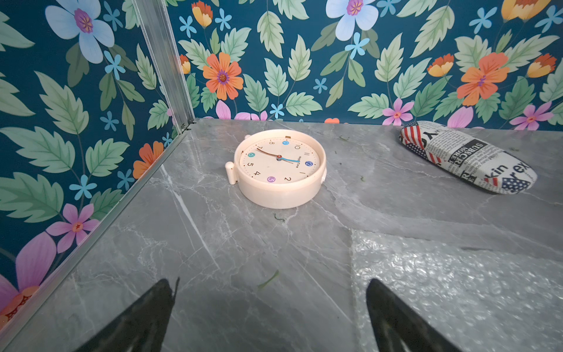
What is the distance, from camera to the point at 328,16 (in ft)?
1.104

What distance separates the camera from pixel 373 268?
0.626ft

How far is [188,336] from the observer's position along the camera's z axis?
0.155m

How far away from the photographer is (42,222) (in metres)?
0.236

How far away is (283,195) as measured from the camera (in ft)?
0.751

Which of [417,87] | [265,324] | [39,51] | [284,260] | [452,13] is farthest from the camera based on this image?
[417,87]

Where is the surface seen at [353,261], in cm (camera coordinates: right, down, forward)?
(8.1, 7.9, 19.6)

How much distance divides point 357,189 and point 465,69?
1.034ft

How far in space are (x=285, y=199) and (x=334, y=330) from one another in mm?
123

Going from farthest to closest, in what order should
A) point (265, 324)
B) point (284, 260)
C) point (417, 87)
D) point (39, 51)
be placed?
point (417, 87), point (39, 51), point (284, 260), point (265, 324)

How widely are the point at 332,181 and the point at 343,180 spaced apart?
0.053ft

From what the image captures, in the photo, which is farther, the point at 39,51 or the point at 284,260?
the point at 39,51

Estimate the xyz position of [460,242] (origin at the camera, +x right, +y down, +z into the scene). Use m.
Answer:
(0.201, 0.065, 0.210)

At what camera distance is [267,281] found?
184mm

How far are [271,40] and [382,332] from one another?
424 millimetres

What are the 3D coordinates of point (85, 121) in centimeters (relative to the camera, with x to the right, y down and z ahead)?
(-26.5, -7.5, 27.8)

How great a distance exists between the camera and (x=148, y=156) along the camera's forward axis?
38.5 centimetres

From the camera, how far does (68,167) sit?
0.855 feet

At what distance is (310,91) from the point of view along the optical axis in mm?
411

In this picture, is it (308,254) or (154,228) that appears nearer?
(308,254)

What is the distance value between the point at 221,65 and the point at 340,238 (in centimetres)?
39.0

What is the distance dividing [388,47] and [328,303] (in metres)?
0.398

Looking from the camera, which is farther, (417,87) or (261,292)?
(417,87)
